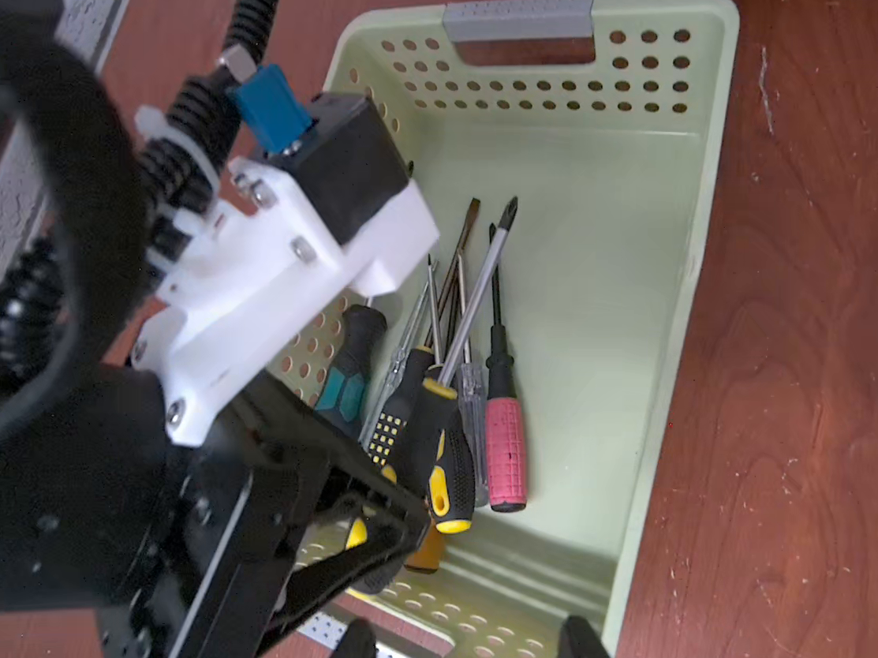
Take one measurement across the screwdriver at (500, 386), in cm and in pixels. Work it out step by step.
Real size ≈ 13.1 cm
Edge pixels: (492, 271), (510, 512)
Size in the image = √((510 − 492)² + (512 − 271)²) = 242 px
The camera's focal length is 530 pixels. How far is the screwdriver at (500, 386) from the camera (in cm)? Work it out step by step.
Distance = focal length × real size ÷ size in the image = 530 × 13.1 ÷ 242 = 28.7 cm
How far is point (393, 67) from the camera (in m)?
0.33
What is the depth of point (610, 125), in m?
0.31
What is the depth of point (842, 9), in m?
0.29
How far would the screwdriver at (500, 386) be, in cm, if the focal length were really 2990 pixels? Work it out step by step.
Distance = focal length × real size ÷ size in the image = 2990 × 13.1 ÷ 242 = 161.9 cm
